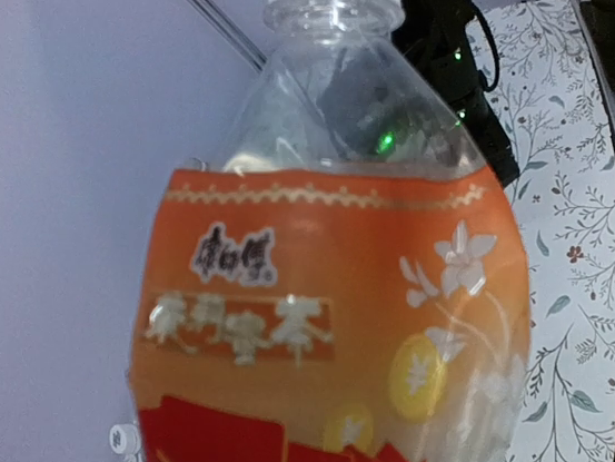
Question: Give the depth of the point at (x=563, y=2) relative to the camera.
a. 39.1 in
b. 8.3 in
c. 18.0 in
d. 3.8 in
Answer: c

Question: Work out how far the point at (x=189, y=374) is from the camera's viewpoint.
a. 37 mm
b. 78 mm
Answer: a

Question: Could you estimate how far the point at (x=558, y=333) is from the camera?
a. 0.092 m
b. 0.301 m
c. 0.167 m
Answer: b

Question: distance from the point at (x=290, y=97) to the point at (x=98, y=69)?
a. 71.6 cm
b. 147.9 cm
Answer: a

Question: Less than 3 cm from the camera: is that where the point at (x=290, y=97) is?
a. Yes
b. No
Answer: b

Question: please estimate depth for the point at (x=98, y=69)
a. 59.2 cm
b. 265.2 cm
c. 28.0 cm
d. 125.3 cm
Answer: a

